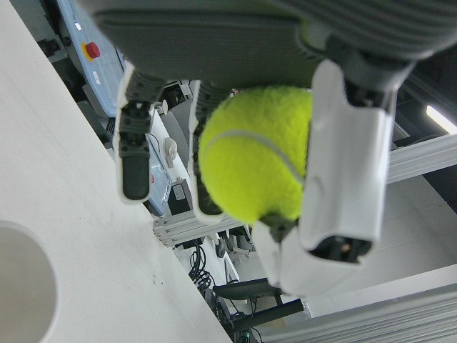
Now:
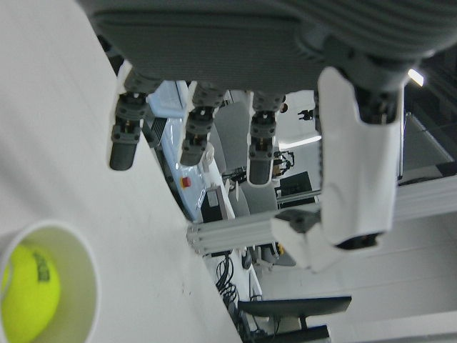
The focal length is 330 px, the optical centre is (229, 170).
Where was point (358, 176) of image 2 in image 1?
moved
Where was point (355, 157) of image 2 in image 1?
moved
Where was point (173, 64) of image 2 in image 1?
on the gripper
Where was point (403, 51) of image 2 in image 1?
on the gripper
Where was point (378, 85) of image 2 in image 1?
on the gripper
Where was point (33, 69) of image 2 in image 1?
out of view
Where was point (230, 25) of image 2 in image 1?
on the gripper
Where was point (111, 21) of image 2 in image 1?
on the gripper
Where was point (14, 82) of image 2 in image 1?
out of view
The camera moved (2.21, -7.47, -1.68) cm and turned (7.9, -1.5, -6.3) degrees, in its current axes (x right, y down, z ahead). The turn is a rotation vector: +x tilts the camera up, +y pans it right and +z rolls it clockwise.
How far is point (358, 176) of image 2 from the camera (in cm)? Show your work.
In image 1: it moved, so can't triangulate
Depth ≈ 8.4 cm
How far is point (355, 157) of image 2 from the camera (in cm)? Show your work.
In image 1: it moved, so can't triangulate
Depth ≈ 8.3 cm
